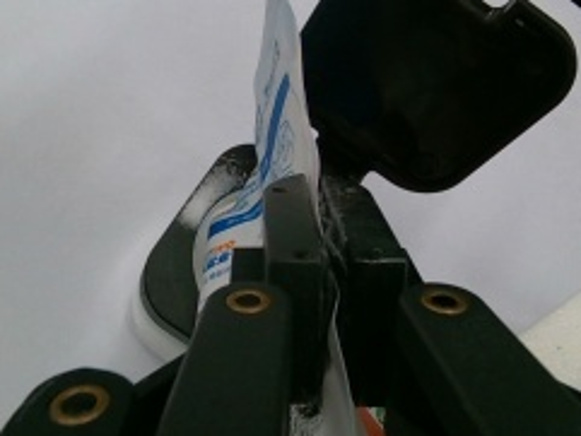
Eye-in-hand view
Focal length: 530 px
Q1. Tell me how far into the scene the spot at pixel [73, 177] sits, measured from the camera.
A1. 24.2 cm

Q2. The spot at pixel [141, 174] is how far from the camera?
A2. 25.5 cm

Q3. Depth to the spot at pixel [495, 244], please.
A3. 31.8 cm

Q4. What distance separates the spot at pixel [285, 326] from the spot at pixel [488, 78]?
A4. 11.6 cm

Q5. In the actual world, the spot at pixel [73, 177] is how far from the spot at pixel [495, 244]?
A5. 23.9 cm

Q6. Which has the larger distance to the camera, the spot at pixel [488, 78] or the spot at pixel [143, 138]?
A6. the spot at pixel [143, 138]

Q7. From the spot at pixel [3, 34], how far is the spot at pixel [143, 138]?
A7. 8.7 cm

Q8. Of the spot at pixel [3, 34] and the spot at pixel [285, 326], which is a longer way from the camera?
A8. the spot at pixel [3, 34]

